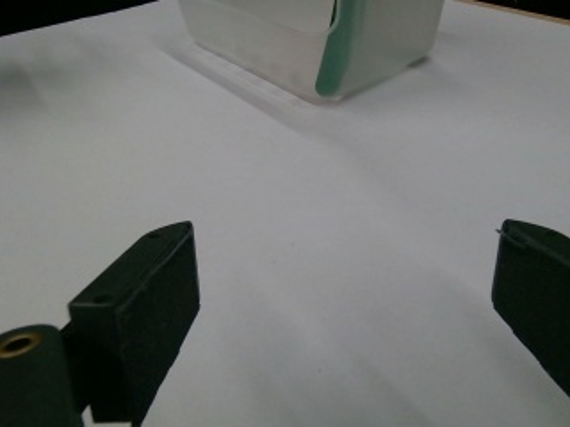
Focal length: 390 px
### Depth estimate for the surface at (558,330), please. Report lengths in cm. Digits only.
7.4

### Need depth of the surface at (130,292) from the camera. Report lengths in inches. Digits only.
2.7

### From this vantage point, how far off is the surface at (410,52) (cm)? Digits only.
29.2

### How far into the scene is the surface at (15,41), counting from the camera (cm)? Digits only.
44.1

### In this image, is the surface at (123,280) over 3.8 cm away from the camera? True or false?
True.

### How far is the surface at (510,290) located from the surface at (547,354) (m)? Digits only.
0.016

